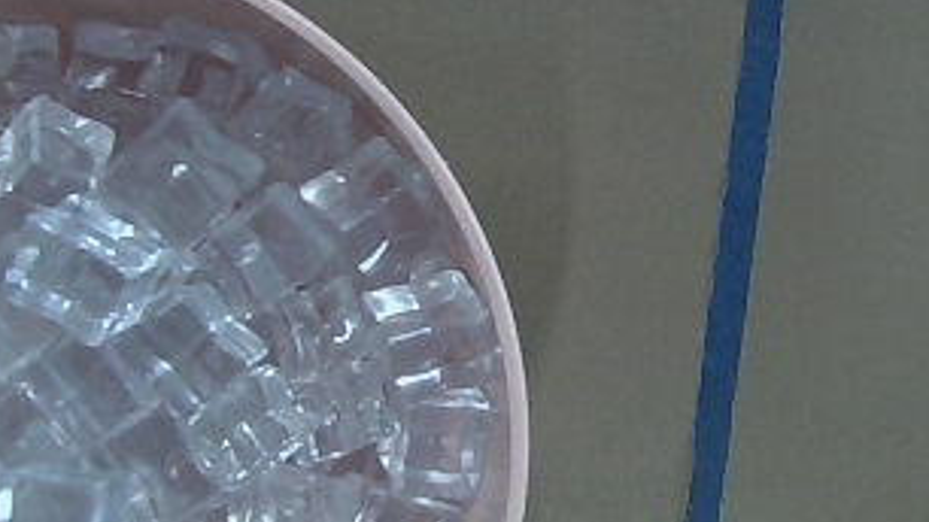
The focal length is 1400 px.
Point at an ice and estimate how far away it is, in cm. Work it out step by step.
Pixel: (86, 268)
Endpoints: (24, 233), (150, 305)
Span in the image = sqrt((150 - 24)^2 + (305 - 233)^2) = 145 px
Real span: about 3.3 cm
Depth = focal length * real span / span in the image = 1400 * 3.3 / 145 = 31.9 cm
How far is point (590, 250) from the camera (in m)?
0.37
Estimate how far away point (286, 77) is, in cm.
31.6
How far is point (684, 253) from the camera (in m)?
0.37
